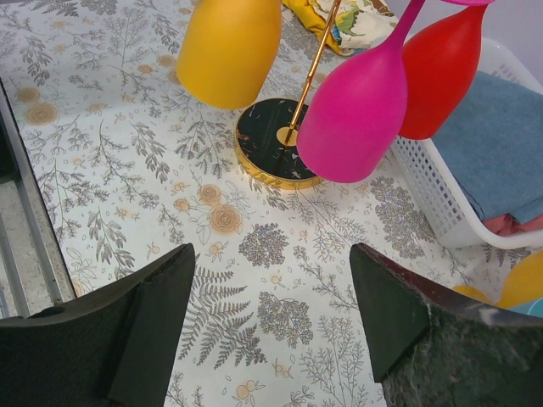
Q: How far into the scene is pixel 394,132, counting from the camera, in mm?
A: 268 mm
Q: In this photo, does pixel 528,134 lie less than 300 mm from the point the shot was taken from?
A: No
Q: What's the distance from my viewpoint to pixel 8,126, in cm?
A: 42.7 cm
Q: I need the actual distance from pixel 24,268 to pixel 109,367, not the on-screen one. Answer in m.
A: 0.359 m
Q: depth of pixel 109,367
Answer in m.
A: 0.074 m
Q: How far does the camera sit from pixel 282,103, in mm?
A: 508 mm
